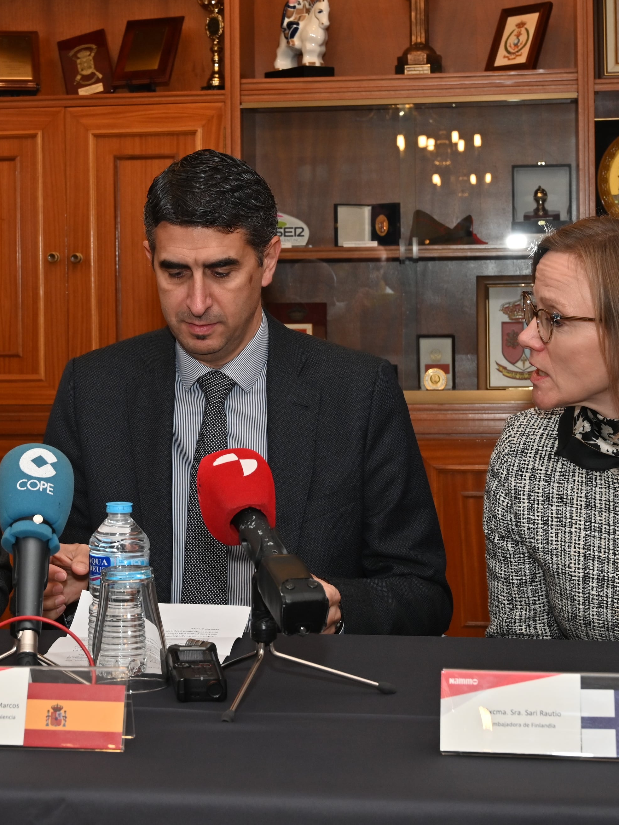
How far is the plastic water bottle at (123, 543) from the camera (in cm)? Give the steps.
Edges: (131, 502), (92, 595)
Real size across the view ≈ 11.2 cm
Apparent size = sqrt((131 - 92)^2 + (595 - 502)^2) = 101 px
Focal length ≈ 1300 px
Depth = focal length * real size / apparent size = 1300 * 11.2 / 101 = 144.2 cm
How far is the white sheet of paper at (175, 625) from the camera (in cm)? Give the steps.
Edges: (70, 625), (247, 625)
Real size across the view ≈ 22.6 cm
Apparent size = 247 - 70 = 177 px
Depth = focal length * real size / apparent size = 1300 * 22.6 / 177 = 166.0 cm
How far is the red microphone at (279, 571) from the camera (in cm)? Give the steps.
Edges: (217, 451), (297, 632)
Real size across the view ≈ 22.1 cm
Apparent size = sqrt((297 - 217)^2 + (632 - 451)^2) = 198 px
Depth = focal length * real size / apparent size = 1300 * 22.1 / 198 = 145.1 cm
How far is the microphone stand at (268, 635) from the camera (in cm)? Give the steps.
Edges: (238, 690), (394, 690)
Real size across the view ≈ 17.3 cm
Apparent size = 394 - 238 = 156 px
Depth = focal length * real size / apparent size = 1300 * 17.3 / 156 = 144.2 cm
